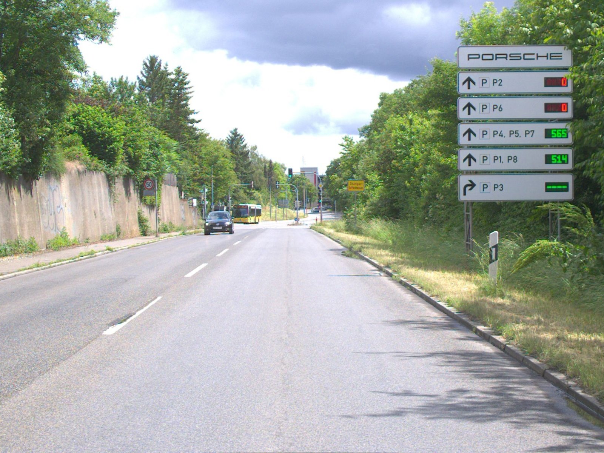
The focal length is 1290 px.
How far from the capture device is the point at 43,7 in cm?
4098

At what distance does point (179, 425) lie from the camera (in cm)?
901

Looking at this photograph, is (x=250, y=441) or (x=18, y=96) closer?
(x=250, y=441)

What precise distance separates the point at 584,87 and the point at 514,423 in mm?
19739

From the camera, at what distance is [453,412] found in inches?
381

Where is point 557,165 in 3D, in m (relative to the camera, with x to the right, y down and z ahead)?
(5.51, -1.31, 27.96)

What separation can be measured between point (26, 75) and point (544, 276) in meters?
22.7

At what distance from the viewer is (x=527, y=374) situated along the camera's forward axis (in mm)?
11909

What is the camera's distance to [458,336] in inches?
605

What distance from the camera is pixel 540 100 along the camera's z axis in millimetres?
27948

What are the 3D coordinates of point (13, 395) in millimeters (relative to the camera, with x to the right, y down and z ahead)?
(-2339, 1363, 10480)

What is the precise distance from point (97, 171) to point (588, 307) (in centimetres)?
3909

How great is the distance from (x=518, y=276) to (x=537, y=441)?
595 inches

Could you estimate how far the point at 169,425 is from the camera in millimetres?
8993

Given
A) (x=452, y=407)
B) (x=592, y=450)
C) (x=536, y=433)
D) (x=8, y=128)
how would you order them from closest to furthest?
1. (x=592, y=450)
2. (x=536, y=433)
3. (x=452, y=407)
4. (x=8, y=128)

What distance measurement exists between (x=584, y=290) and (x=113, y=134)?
45132 mm

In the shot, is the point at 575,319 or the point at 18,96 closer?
the point at 575,319

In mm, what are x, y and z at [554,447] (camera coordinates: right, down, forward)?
(1626, 1416, 8334)

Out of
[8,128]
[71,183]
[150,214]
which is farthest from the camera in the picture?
[150,214]

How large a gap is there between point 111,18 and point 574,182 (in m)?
20.2

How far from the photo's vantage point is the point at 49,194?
149 feet

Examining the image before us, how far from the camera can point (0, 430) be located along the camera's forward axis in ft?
28.7

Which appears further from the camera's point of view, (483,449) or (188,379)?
(188,379)
